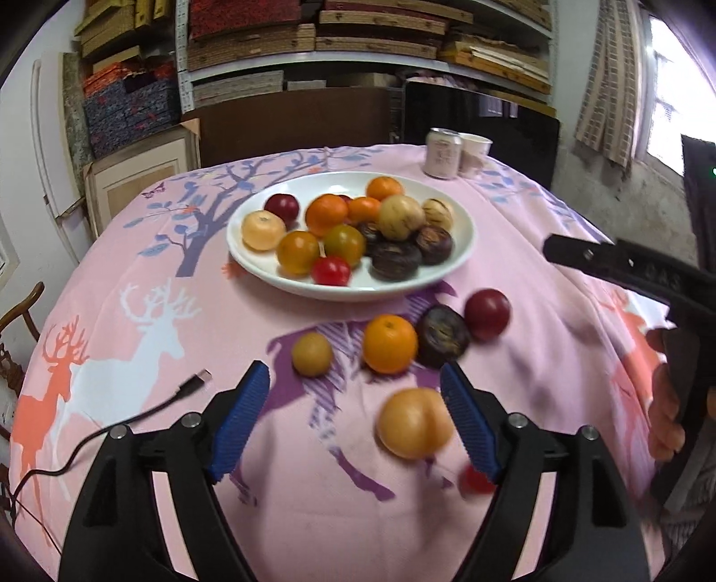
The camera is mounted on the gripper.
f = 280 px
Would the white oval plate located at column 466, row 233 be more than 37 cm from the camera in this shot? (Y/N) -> N
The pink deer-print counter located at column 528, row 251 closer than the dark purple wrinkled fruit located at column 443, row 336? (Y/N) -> N
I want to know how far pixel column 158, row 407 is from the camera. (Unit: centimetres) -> 14.5 cm
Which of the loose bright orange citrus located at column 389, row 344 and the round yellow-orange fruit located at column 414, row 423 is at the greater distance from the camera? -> the loose bright orange citrus
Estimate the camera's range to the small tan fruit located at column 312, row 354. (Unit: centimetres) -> 16.7 cm
